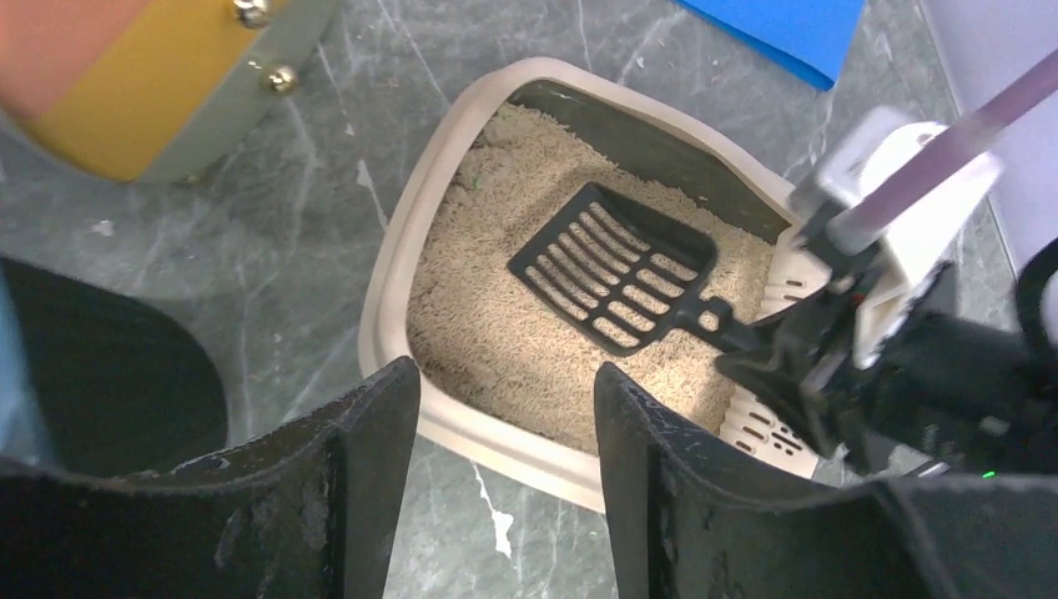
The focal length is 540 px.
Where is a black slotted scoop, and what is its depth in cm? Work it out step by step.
Location: (615, 262)
Opposite edges: (600, 346), (688, 227)
Apparent size = √((688 - 600)² + (346 - 227)²) = 148 px
Real size ≈ 9.9 cm
Depth = focal length × real size / apparent size = 540 × 9.9 / 148 = 36.1 cm
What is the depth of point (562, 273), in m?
0.374
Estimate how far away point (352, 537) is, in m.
0.091
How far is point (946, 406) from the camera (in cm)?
19.3
